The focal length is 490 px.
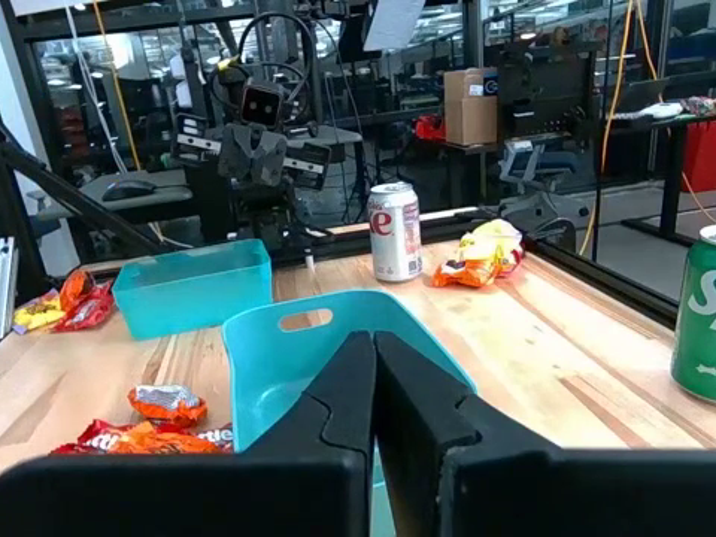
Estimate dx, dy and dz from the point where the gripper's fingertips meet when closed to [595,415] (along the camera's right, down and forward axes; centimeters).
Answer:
(17.3, 9.1, 26.0)

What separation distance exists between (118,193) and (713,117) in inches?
118.74

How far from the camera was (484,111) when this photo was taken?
7.992ft

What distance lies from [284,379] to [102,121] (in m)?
3.39

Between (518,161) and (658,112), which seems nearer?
(518,161)

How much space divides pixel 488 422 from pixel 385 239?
0.56m

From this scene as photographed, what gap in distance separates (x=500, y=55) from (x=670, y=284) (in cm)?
143.6

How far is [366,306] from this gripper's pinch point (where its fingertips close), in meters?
0.32

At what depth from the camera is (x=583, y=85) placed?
2.42m

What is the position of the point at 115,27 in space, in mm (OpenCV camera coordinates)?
(-1610, -1600, 3099)

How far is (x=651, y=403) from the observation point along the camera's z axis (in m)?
0.38

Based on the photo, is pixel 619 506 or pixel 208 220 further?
pixel 208 220

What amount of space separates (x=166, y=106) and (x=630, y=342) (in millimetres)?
3333

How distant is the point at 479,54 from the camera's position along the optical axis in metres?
2.81

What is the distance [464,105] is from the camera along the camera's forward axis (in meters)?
2.42

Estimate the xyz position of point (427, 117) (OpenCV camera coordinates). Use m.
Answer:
(0.431, -0.949, 3.056)

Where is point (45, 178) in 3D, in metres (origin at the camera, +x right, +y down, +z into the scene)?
(-0.437, -0.126, 0.649)

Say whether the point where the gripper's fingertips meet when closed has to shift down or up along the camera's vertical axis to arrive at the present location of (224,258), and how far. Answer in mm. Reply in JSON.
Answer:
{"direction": "up", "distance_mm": 32}

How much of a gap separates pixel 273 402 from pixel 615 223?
3.69 meters

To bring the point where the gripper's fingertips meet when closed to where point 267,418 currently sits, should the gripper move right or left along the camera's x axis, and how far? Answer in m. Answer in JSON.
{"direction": "left", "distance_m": 0.078}

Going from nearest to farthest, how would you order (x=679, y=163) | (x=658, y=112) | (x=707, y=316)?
1. (x=707, y=316)
2. (x=658, y=112)
3. (x=679, y=163)

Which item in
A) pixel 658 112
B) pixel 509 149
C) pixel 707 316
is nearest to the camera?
pixel 707 316

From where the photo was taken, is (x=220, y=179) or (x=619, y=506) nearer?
(x=619, y=506)

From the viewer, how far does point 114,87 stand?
315.5cm

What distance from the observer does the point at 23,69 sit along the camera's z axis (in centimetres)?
306.7

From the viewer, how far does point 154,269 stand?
25.52 inches

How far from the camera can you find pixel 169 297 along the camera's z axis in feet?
1.80
